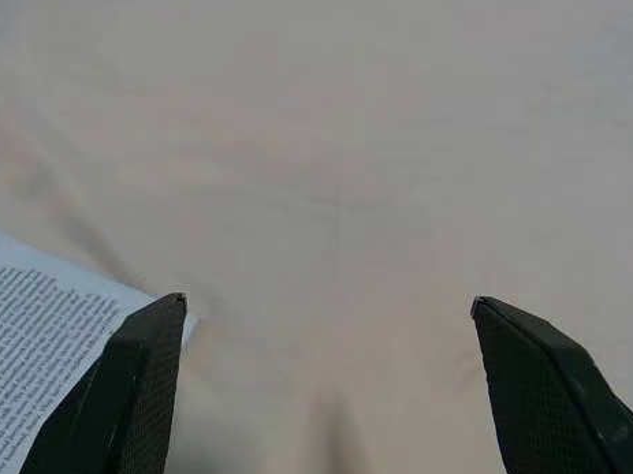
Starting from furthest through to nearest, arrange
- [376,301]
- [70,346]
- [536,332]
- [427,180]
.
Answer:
[427,180] → [376,301] → [70,346] → [536,332]

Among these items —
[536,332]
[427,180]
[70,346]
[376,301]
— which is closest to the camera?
[536,332]

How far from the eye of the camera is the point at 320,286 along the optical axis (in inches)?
9.24

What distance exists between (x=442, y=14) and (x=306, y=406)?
0.904ft

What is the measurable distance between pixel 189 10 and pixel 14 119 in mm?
135

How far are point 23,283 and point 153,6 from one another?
0.219 m

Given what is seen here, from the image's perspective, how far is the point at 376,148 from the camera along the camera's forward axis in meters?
0.286

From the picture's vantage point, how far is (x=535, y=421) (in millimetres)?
85

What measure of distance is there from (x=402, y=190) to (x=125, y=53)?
183 mm

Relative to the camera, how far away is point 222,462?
191 mm

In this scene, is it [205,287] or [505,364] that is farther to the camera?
[205,287]

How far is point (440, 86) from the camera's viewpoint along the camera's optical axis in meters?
0.321

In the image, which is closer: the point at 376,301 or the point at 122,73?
the point at 376,301

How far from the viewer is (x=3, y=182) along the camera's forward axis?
248 mm

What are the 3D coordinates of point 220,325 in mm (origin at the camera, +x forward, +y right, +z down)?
(220, -38, 36)

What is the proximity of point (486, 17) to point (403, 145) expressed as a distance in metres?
0.139

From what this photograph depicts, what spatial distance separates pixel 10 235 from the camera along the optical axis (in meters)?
0.226

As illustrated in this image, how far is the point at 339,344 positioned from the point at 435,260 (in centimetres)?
5.9

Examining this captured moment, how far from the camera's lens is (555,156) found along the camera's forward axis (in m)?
0.292

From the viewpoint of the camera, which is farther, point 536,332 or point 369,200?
point 369,200

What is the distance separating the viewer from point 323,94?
1.016 ft

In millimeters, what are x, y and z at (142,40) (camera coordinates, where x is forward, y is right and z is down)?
(330, -105, -118)

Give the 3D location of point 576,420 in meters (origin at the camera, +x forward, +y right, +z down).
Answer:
(0.075, 0.034, 0.024)
